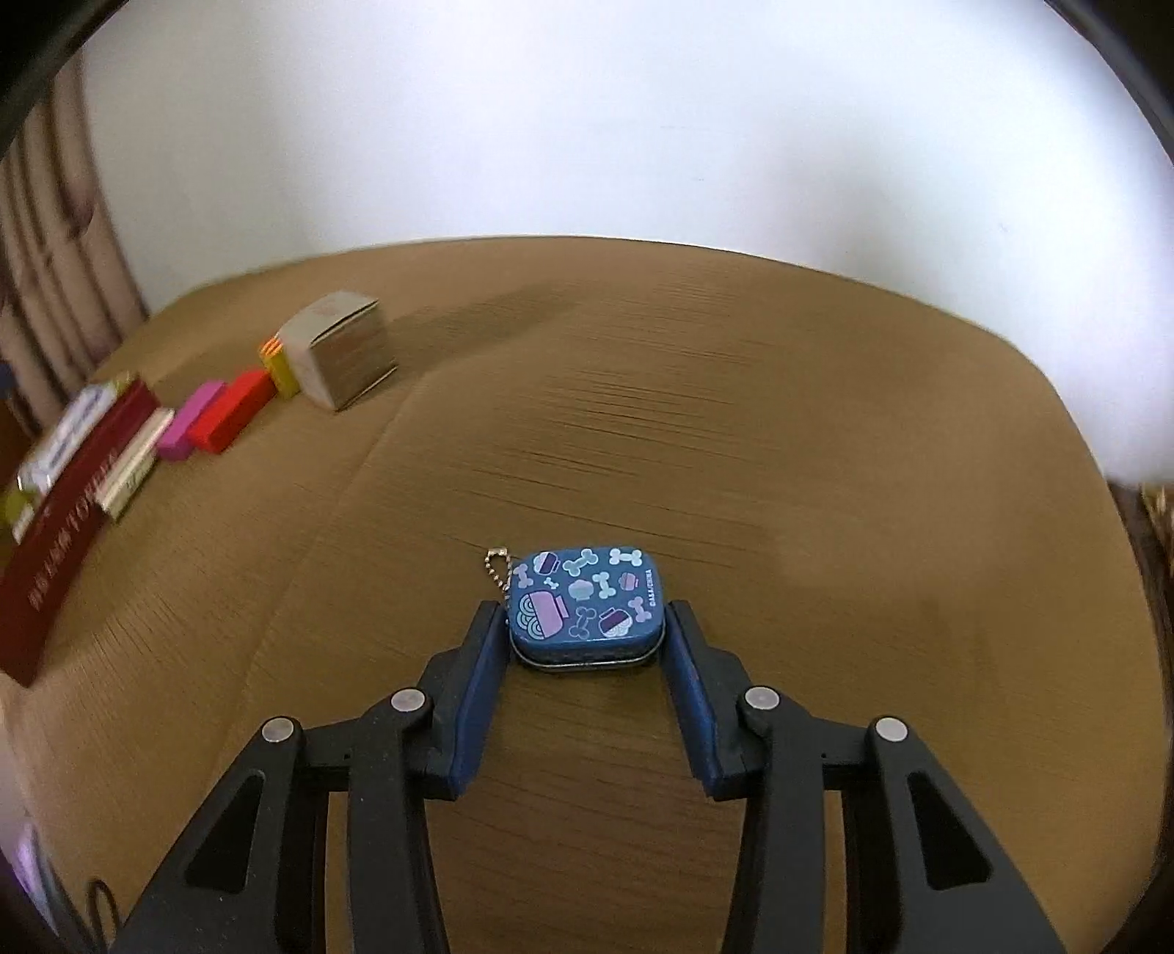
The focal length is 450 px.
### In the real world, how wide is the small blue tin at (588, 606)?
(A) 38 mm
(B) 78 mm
A

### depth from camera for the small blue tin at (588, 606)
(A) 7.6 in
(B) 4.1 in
B

